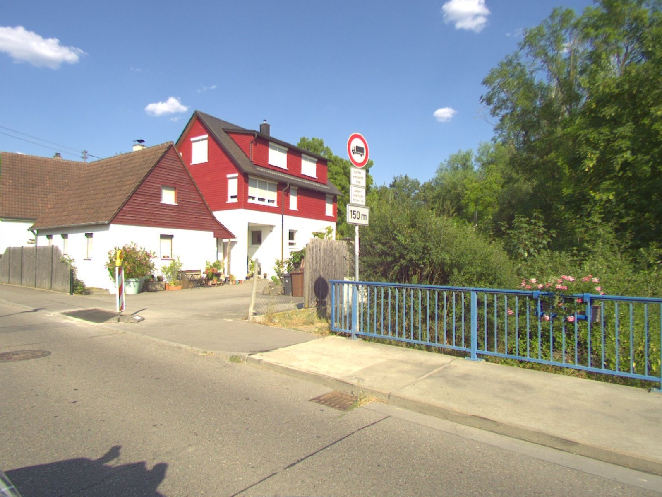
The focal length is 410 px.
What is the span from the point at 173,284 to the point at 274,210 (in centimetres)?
874

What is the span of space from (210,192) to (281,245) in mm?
5598

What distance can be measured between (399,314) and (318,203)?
2335cm

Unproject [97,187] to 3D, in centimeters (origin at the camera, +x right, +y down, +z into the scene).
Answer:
(-1225, -312, 2086)

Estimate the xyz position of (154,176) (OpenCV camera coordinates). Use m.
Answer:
(-8.42, -3.33, 19.06)

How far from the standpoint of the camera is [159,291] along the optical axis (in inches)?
731

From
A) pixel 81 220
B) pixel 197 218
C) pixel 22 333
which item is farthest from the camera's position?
pixel 197 218

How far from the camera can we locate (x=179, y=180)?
66.8ft

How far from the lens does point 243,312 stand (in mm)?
12037

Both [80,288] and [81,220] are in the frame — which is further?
[81,220]

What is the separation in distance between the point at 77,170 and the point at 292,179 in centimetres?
2251

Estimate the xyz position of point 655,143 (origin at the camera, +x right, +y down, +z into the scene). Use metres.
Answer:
(9.21, -2.92, 12.48)

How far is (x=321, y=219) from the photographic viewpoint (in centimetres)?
3099

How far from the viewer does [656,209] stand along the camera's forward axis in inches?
450

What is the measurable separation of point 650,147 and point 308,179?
20.3 meters

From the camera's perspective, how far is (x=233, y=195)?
2442 centimetres

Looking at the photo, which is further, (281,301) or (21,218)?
(21,218)

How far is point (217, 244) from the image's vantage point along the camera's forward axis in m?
23.6

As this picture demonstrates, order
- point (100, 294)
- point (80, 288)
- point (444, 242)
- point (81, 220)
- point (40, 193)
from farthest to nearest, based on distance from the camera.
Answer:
point (40, 193), point (81, 220), point (100, 294), point (80, 288), point (444, 242)

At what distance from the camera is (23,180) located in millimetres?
32960

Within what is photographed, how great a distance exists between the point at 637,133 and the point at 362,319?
8896 millimetres

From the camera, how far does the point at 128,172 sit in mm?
20227

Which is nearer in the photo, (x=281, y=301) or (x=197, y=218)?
(x=281, y=301)
